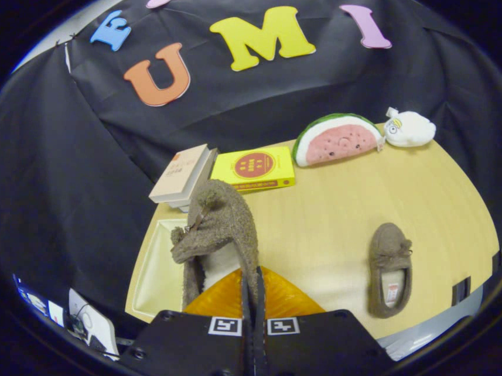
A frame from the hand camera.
**When the yellow book is moved to the watermelon-slice plush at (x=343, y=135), does it go right or left in the photo?**
right

**Which way, left or right, should the brown fuzzy shoe be dragged across the image to reach the yellow book?**
left

**If the robot picked up the white plush toy, would it need to carry it left or right to reach the yellow book?**
left

**Up or down: where is the watermelon-slice plush in the image relative to the brown fuzzy shoe?**
up

**Using the brown fuzzy shoe as the baseline, is the yellow book farther from the camera or closer to it?**
farther

**Relative to where the brown fuzzy shoe is, is the watermelon-slice plush farther from the lens or closer to it?**
farther

**Assuming the brown fuzzy shoe stays put, should the white plush toy be carried down or up in the picture to reach it?**
down

**Would carrying the white plush toy to the brown fuzzy shoe move it farther from the camera or closer to the camera?**
closer

